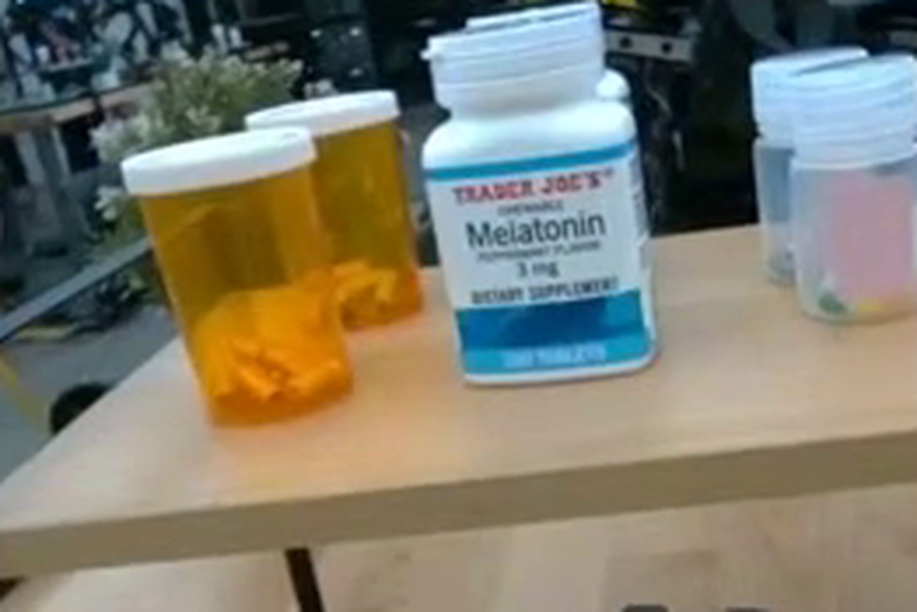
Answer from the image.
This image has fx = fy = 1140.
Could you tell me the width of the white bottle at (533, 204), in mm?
roughly 48 mm
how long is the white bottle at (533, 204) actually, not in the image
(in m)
roughly 0.083 m
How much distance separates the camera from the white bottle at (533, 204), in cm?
roughly 26.1 cm
